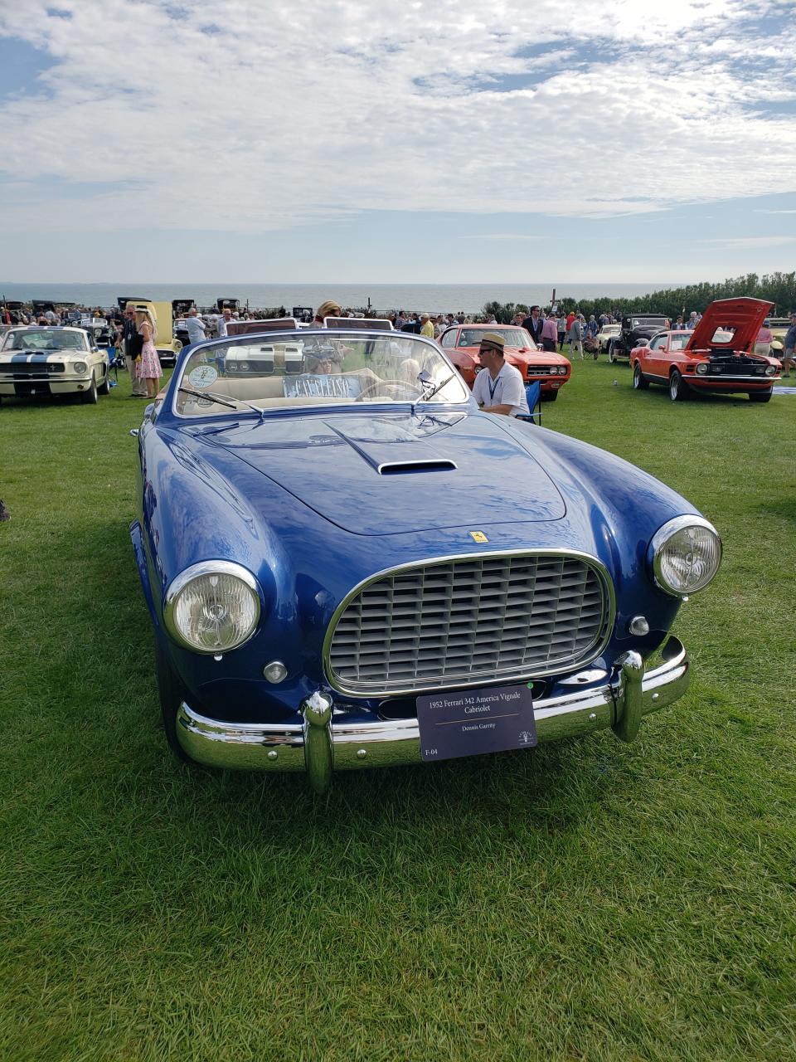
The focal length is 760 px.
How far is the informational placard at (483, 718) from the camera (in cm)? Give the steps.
Opposite edges: (419, 730), (534, 716)
Real size ≈ 37.8 cm
Size in pixels = √((534 - 419)² + (730 - 716)²) = 116 px
Depth = focal length × real size / size in pixels = 760 × 37.8 / 116 = 247.7 cm
